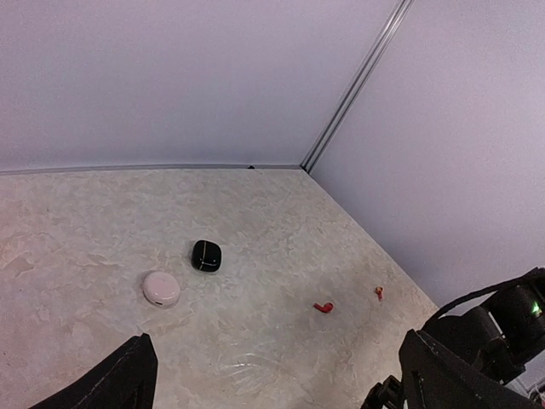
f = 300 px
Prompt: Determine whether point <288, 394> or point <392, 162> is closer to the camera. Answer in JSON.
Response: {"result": "point <288, 394>"}

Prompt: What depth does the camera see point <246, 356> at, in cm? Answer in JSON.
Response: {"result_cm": 35.5}

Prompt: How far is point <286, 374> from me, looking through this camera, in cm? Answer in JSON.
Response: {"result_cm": 35.8}

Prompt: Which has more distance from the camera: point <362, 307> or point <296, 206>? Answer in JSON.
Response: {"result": "point <296, 206>"}

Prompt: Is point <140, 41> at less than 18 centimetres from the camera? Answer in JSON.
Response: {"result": false}

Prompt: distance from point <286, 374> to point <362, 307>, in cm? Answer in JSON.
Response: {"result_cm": 23.8}

